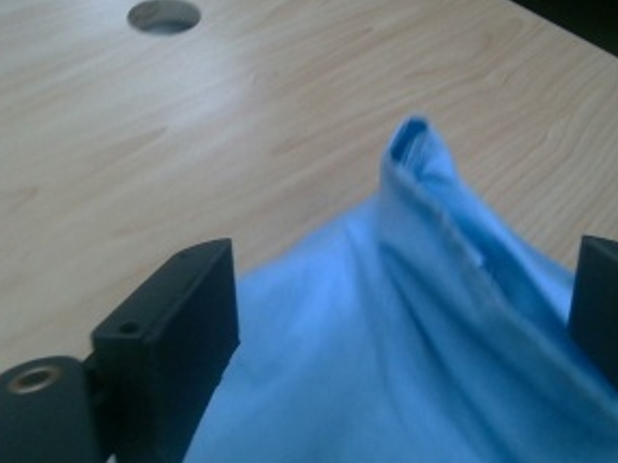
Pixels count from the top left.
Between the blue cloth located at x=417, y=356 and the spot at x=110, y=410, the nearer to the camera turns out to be the spot at x=110, y=410.
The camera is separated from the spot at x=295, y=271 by 21.4 cm.
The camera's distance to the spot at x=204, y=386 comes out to 8.3 cm.
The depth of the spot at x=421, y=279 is 20.3 cm.
